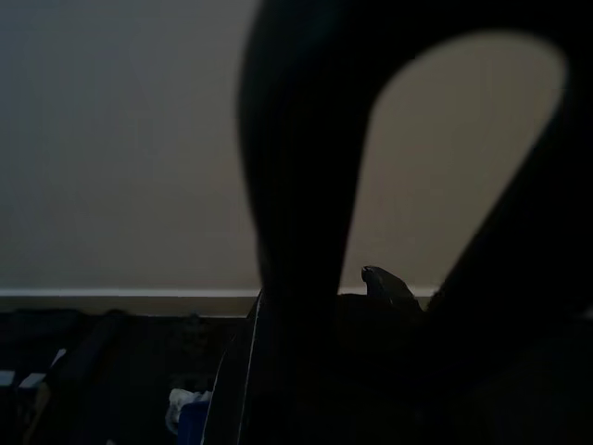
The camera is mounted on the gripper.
Q: Estimate the distance between the camera and the spot at pixel (x=29, y=399).
A: Approximately 71.3 cm
Q: Please tell me the depth of the spot at pixel (x=66, y=356) as seen from the camera.
A: Approximately 79.4 cm
Q: What distance is the spot at pixel (x=207, y=302) from the camera at?
A: Approximately 80.6 cm
